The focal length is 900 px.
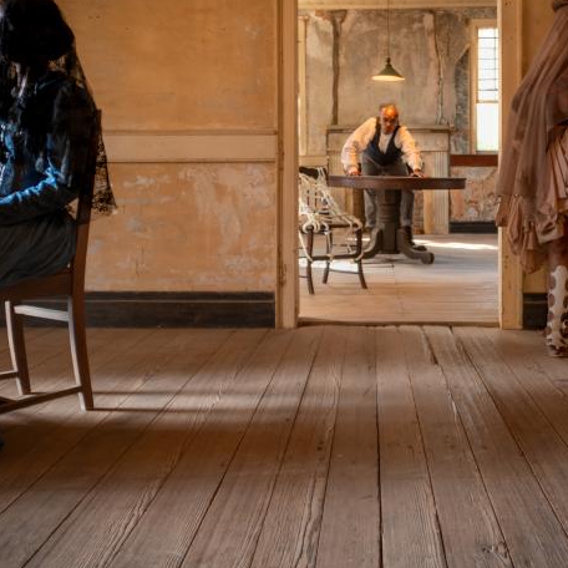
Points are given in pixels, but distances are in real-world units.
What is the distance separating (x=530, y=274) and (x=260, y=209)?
1517 mm

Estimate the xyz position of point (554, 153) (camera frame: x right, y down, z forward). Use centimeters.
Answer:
(124, -59, 410)

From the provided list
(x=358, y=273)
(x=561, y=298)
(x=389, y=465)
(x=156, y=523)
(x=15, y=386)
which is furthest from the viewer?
(x=358, y=273)

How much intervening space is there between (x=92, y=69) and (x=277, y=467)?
3199mm

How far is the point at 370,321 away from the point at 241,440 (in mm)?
2441

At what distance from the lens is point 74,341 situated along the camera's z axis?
310 centimetres

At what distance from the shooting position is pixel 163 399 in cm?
333

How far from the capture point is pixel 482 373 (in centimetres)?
380

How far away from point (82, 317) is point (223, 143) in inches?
83.2

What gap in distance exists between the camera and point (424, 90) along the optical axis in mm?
12933

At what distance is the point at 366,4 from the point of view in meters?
12.7

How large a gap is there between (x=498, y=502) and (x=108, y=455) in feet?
3.63

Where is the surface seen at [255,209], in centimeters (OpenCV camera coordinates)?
(-16, -42, 503)

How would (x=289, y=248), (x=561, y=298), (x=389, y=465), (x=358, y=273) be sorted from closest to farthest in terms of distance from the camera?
1. (x=389, y=465)
2. (x=561, y=298)
3. (x=289, y=248)
4. (x=358, y=273)

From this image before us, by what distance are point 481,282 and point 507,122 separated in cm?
274

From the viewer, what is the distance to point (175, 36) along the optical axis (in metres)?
4.96

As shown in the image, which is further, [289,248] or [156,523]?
[289,248]

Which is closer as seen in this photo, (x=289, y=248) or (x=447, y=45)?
(x=289, y=248)

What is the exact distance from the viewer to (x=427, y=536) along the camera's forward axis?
6.56ft

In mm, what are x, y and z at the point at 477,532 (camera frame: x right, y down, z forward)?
(429, 550, 2023)

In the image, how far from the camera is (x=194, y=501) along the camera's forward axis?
7.32ft

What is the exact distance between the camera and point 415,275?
7.67 meters

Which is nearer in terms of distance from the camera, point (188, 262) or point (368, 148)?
point (188, 262)
